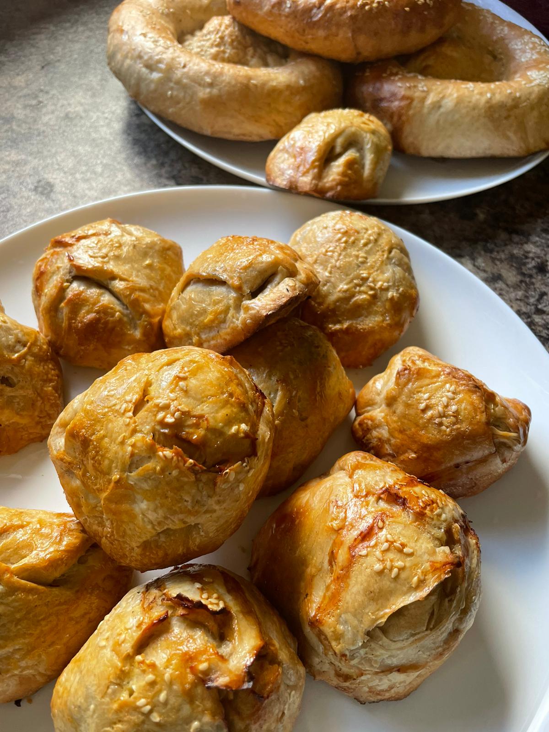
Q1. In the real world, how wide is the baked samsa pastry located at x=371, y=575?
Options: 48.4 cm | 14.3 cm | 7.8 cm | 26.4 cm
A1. 7.8 cm

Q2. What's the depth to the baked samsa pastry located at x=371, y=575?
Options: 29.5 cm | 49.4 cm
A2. 29.5 cm

